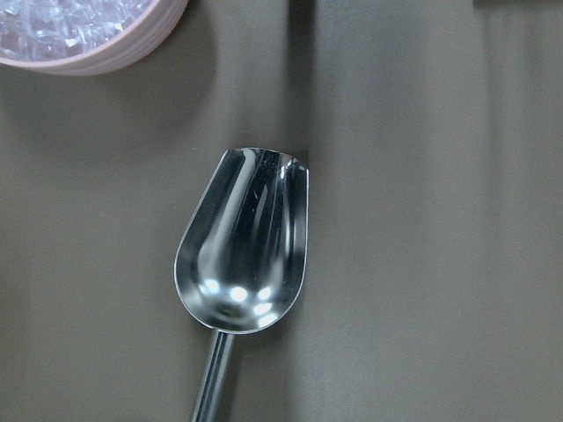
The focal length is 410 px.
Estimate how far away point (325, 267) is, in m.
0.333
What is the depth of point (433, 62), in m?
0.329
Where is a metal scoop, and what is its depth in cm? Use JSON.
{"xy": [247, 256], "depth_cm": 30.5}
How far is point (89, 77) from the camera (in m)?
0.353
